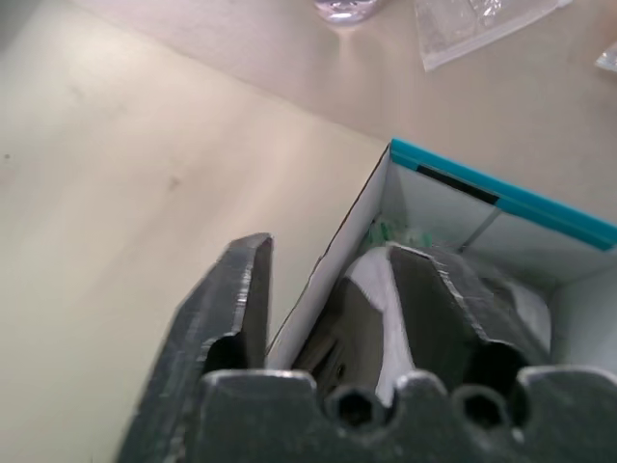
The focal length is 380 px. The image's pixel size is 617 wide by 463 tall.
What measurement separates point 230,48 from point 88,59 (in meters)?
0.13

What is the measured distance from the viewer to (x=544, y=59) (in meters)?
0.34

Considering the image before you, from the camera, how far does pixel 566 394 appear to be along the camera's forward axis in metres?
0.06

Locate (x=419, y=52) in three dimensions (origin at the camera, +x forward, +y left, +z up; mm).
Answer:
(344, -102, 160)

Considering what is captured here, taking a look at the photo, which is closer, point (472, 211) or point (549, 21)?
point (472, 211)

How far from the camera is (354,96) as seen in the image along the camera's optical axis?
12.88 inches

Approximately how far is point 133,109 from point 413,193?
0.809ft

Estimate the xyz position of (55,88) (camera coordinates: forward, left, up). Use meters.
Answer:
(0.341, 0.227, 0.128)

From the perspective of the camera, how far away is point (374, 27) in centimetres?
35.2

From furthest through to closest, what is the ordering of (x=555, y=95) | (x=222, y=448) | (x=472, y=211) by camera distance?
(x=555, y=95), (x=472, y=211), (x=222, y=448)

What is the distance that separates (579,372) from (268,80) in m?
0.32

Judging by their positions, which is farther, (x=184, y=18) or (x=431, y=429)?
(x=184, y=18)

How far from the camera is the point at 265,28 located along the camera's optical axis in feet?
1.16

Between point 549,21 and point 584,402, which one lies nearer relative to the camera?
point 584,402

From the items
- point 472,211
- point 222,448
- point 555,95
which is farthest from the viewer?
point 555,95

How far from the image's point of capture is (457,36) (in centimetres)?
34.9

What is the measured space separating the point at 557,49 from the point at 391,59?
0.15 metres

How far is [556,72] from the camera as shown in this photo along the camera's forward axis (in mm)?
329

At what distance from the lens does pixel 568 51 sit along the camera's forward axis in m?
0.34

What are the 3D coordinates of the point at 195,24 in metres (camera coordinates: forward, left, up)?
(0.361, 0.106, 0.196)

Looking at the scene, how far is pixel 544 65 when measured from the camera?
333 millimetres

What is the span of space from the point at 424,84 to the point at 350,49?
73mm

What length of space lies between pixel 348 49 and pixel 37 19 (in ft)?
1.02
